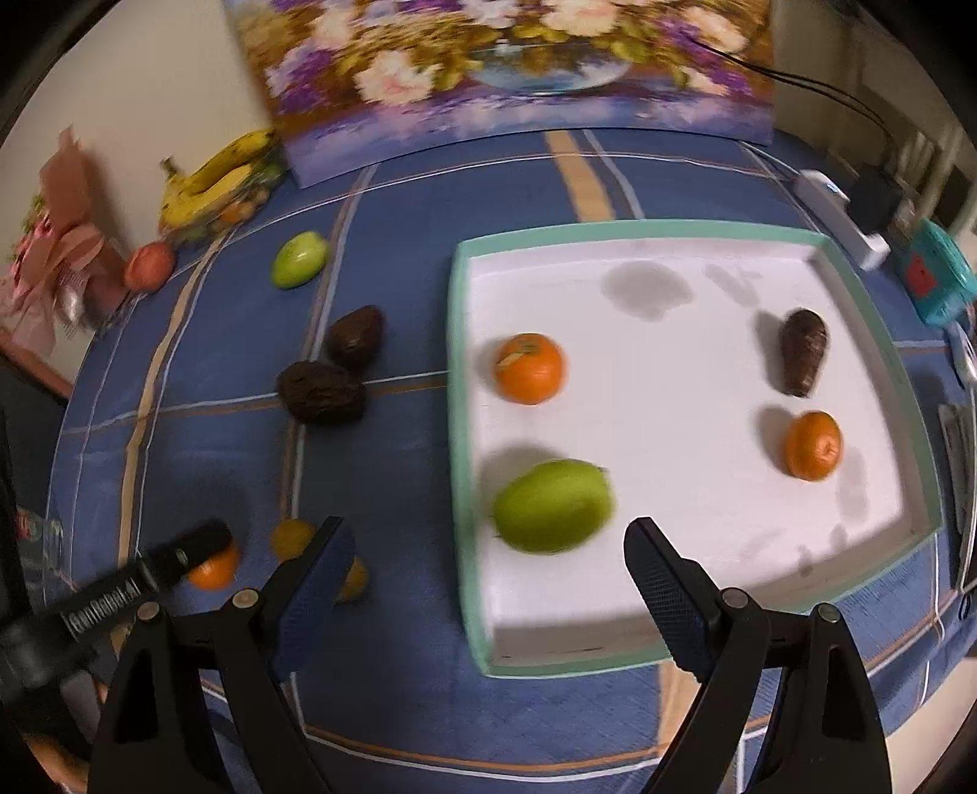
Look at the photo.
### For a person standing opposite the camera and facing it, which side of the big green fruit @ column 553, row 506 is the brown fruit @ column 805, row 352 on from their point of view, right or left?
Left.

### To push the brown fruit @ column 805, row 352 away from the big green fruit @ column 553, row 506, should I put my hand on the right or left side of the brown fruit @ column 805, row 352, as seen from the camera?
Left.

